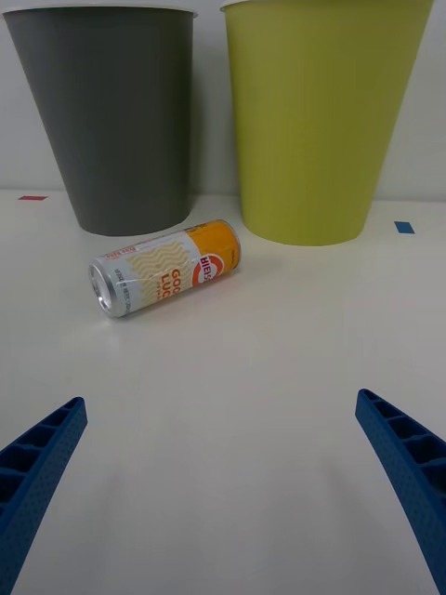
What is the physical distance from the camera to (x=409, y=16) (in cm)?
29.8

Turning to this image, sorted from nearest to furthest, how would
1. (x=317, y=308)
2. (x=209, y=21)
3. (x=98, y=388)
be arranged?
(x=98, y=388) < (x=317, y=308) < (x=209, y=21)

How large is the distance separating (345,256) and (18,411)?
1.096ft

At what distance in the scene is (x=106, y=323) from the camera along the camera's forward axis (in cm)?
30.4

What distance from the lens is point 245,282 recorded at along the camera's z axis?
1.163 feet

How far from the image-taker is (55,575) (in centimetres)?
15.5

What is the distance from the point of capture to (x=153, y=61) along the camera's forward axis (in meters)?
0.35

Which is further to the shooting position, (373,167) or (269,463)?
(373,167)

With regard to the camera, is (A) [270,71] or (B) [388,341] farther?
(A) [270,71]

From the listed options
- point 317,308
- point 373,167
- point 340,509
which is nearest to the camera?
point 340,509

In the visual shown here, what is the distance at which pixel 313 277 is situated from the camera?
1.182 ft

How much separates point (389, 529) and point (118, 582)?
123 millimetres

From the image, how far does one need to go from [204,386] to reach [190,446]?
0.05 m

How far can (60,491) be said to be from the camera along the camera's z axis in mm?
186

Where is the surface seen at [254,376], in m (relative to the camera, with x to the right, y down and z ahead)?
(0.022, 0.054, 0.250)

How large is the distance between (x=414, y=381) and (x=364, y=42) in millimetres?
274

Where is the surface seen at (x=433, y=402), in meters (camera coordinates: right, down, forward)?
(0.133, 0.065, 0.228)

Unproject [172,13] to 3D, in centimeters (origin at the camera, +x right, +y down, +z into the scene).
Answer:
(-4.7, -27.1, 34.3)

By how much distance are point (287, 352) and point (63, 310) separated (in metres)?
0.20

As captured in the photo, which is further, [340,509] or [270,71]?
[270,71]

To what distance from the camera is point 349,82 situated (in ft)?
1.04

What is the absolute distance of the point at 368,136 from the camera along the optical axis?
1.165 feet

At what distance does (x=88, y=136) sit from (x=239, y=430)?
13.15 inches
